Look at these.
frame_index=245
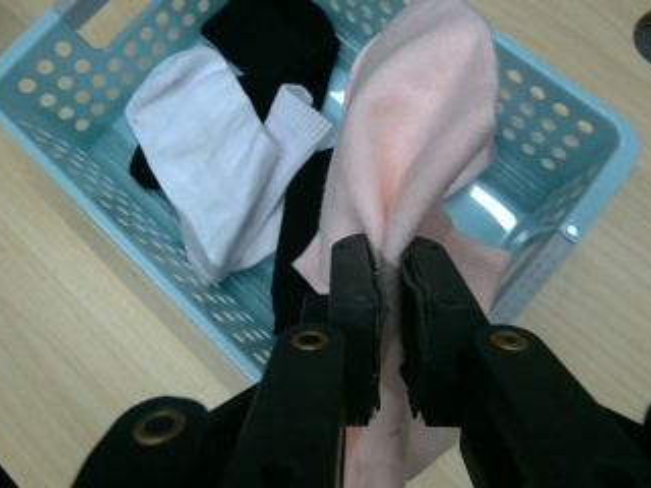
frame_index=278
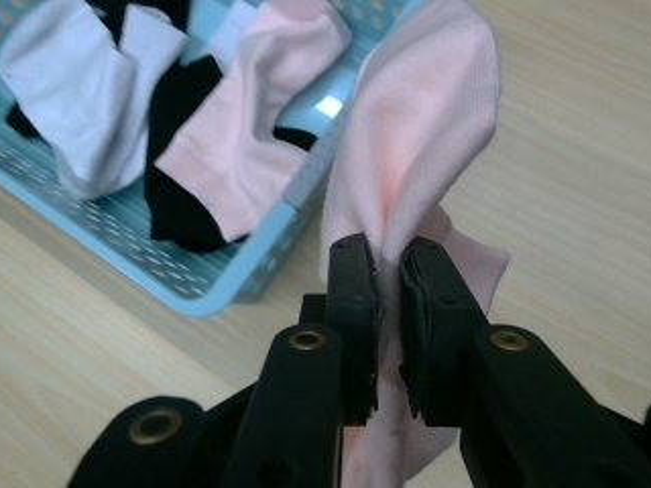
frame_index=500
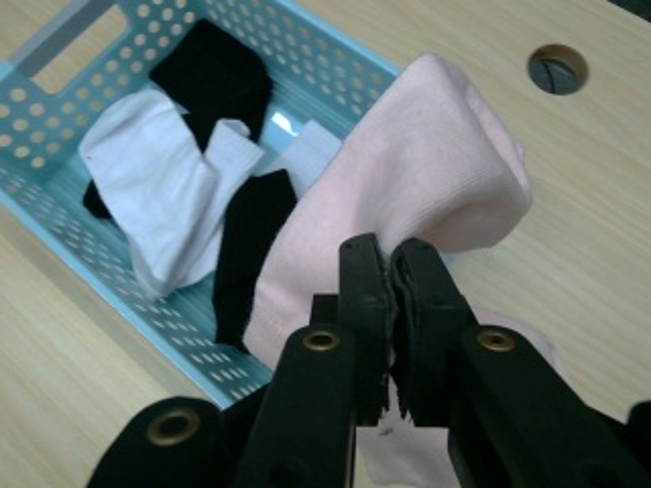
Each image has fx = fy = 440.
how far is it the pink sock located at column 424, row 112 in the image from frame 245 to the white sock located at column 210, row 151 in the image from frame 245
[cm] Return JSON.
{"result_cm": 21.1}
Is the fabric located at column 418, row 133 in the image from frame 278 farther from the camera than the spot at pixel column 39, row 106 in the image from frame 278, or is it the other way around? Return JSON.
{"result": "spot at pixel column 39, row 106 in the image from frame 278"}
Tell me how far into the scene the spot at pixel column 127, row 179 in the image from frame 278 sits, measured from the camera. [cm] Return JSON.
{"result_cm": 28.7}
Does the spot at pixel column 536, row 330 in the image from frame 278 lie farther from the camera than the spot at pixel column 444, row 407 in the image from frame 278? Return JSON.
{"result": true}
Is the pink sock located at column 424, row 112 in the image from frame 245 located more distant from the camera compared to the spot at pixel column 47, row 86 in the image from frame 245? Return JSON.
{"result": false}
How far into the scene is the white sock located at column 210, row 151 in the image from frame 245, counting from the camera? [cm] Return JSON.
{"result_cm": 28.9}
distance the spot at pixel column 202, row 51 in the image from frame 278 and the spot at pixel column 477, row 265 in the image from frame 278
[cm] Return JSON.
{"result_cm": 25.0}
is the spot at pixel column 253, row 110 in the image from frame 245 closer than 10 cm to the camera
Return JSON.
{"result": false}
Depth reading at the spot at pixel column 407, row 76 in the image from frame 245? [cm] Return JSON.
{"result_cm": 10.4}
